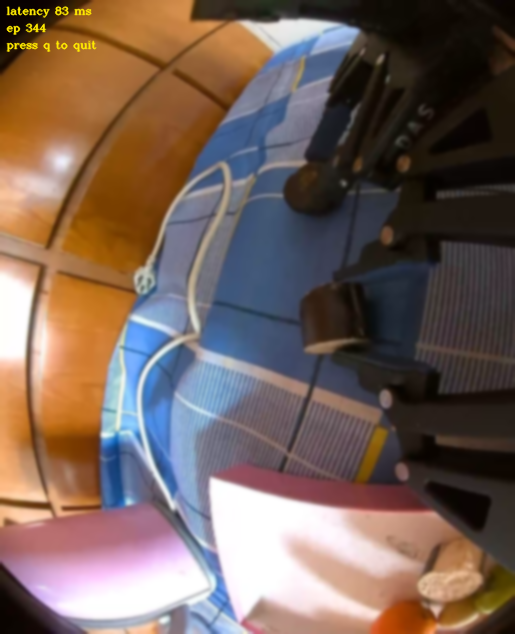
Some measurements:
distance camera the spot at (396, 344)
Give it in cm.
10.8
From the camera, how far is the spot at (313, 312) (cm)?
10.5
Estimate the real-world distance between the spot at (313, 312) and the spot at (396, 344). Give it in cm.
4.5
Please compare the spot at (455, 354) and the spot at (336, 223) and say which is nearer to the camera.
spot at (455, 354)
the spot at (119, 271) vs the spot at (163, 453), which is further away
spot at (119, 271)
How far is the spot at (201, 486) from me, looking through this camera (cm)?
14.7
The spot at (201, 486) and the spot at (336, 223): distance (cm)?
21.1
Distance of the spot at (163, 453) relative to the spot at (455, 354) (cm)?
25.5
